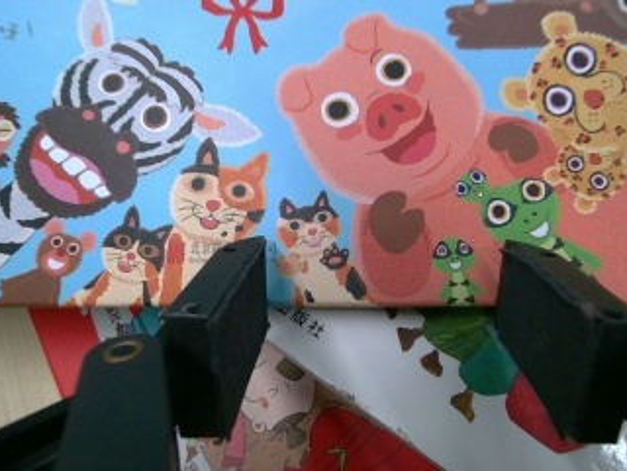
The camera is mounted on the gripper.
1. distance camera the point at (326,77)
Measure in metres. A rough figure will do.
0.10 m
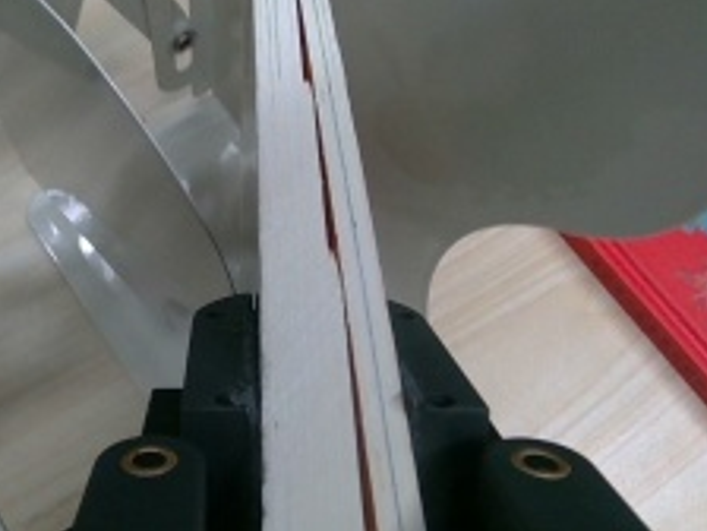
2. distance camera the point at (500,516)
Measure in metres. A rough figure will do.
0.07 m
